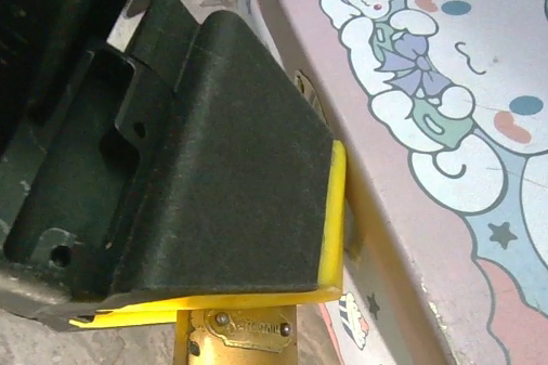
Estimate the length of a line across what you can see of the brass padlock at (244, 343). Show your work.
Real size ≈ 2.9 cm
Opposite edges: (174, 343), (297, 343)
Apparent size = 297 − 174 = 123 px
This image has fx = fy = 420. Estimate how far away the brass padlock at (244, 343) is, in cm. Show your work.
Distance from the camera = focal length × real size / apparent size = 420 × 2.9 / 123 = 9.9 cm
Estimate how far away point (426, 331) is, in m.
0.08
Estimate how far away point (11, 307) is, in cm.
6.1
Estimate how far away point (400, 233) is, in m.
0.09
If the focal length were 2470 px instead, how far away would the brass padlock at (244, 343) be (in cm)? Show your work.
Distance from the camera = focal length × real size / apparent size = 2470 × 2.9 / 123 = 58.2 cm
